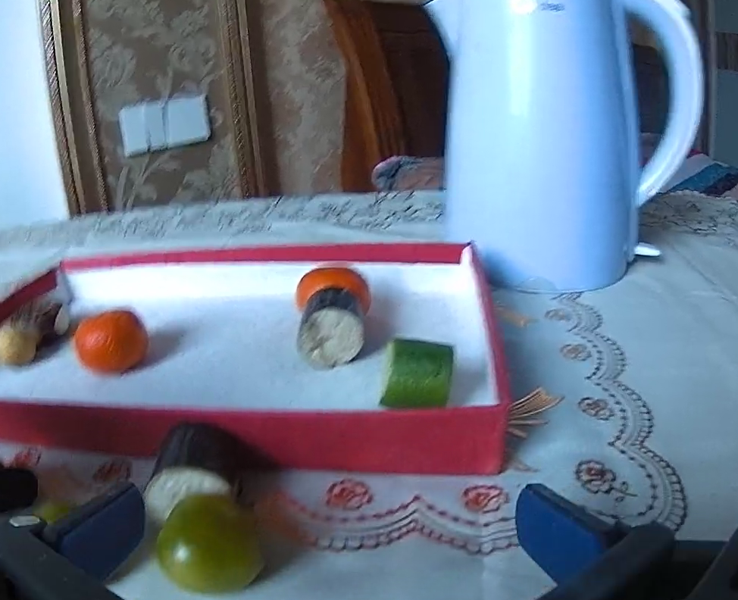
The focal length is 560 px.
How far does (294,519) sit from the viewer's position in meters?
0.198

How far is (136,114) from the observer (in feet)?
3.207

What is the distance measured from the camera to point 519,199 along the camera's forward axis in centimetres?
38.1

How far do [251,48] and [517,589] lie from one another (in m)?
1.215

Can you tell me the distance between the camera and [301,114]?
1.262 m

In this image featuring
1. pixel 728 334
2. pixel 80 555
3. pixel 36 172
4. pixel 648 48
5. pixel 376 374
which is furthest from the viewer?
pixel 648 48

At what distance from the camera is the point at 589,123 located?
358 millimetres

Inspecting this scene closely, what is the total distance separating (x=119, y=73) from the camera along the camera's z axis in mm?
937

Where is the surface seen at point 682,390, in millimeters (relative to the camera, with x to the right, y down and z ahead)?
(164, 43, 259)

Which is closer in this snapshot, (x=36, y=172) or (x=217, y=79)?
(x=36, y=172)

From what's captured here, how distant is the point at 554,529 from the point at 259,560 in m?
0.103

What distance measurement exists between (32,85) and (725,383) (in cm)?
110.0

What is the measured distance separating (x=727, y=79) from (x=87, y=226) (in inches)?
142.11

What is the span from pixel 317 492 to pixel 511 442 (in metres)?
0.086

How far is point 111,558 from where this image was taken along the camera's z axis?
97 mm

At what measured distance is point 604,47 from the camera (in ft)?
1.126

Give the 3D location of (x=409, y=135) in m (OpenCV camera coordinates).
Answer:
(0.098, -0.389, 1.292)

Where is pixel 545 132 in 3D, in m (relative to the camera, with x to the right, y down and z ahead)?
(0.122, -0.115, 0.363)

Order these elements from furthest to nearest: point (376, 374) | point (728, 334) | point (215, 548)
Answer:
point (728, 334) > point (376, 374) > point (215, 548)

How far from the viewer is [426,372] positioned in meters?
0.241

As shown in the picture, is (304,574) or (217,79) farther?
(217,79)

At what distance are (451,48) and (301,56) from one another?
0.928 meters

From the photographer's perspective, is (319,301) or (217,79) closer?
(319,301)
